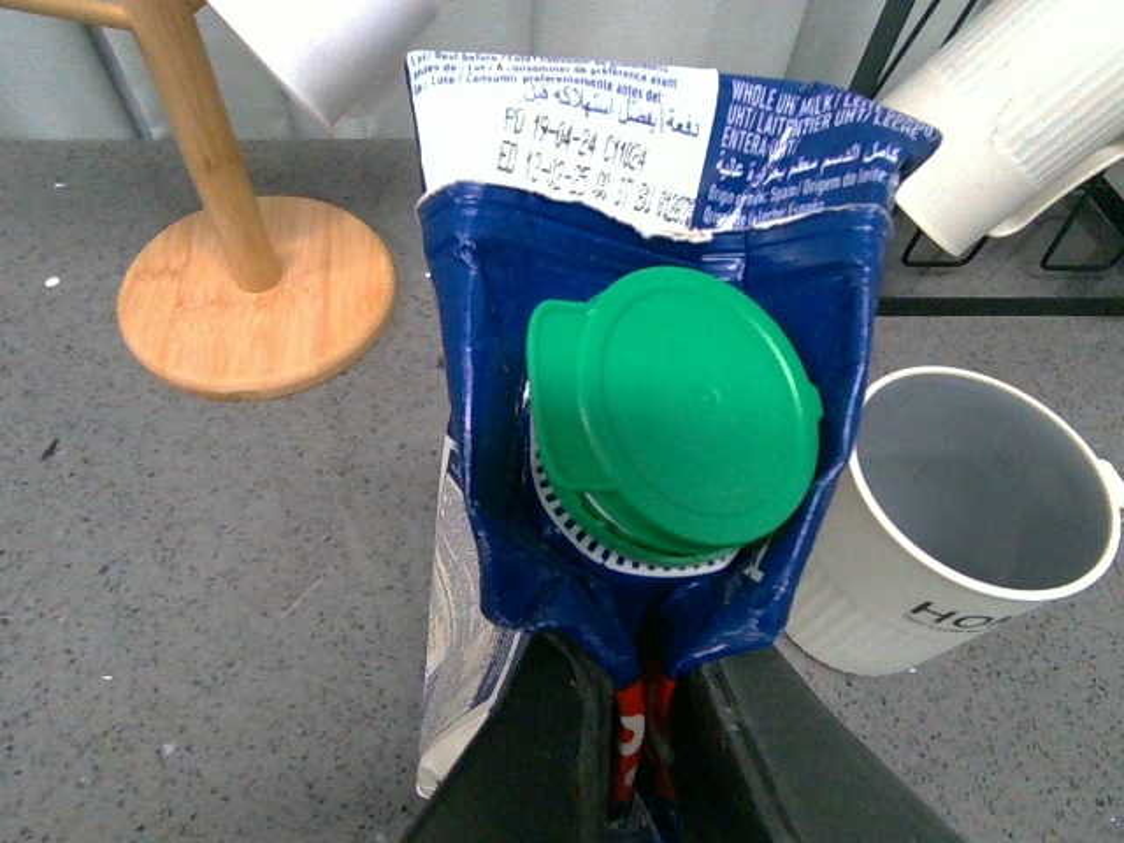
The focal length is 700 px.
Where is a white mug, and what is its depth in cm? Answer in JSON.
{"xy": [973, 513], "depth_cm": 26.0}
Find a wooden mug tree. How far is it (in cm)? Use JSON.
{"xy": [255, 297], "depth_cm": 33.8}
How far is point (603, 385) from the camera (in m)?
0.066
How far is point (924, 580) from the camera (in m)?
0.195
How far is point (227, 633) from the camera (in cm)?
25.7
